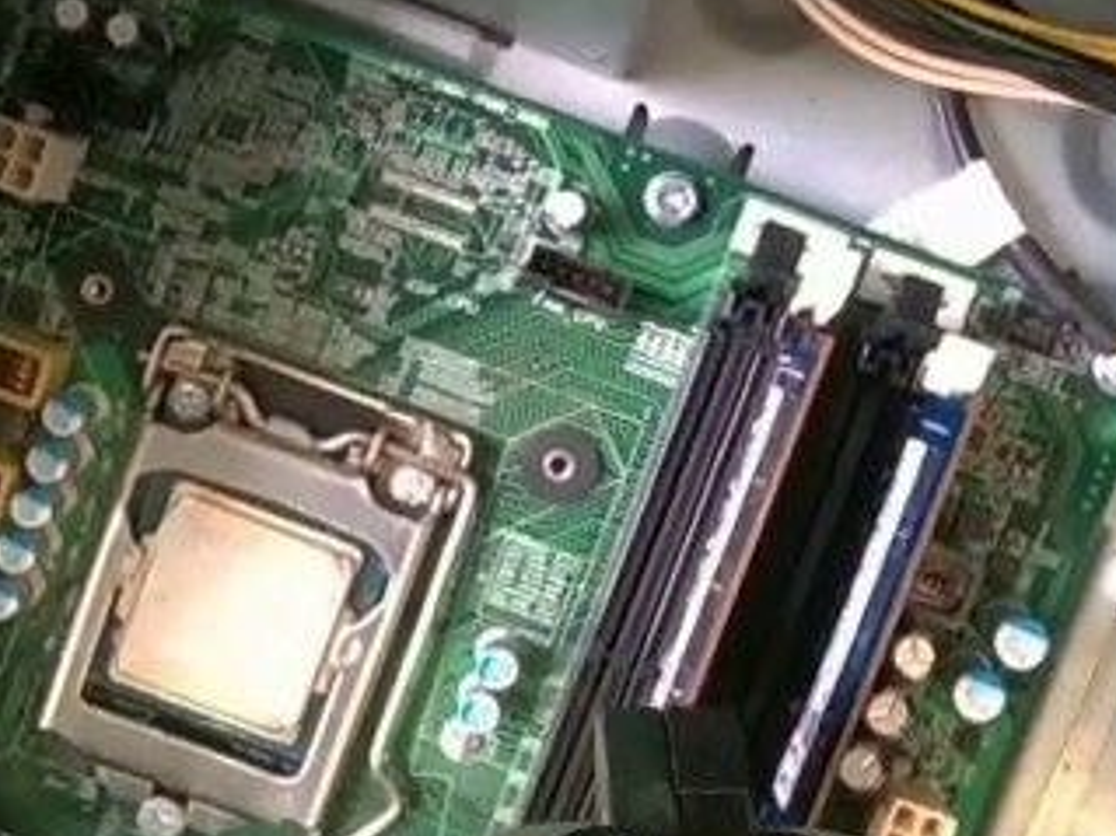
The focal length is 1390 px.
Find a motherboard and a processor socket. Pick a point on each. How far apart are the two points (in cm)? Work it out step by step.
Motherboard: at (176, 428), depth ≈ 20.8 cm
Processor socket: at (292, 515), depth ≈ 20.7 cm
Gap in the image plane ≈ 2.2 cm
Depth gap = 20.8 - 20.7 = 0.1 cm
Total distance = √(gap in the image plane² + depth gap²) = √(2.2² + 0.1²) = 2.2 cm
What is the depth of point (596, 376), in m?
0.209
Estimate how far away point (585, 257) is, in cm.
20.7
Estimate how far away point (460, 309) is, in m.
0.209
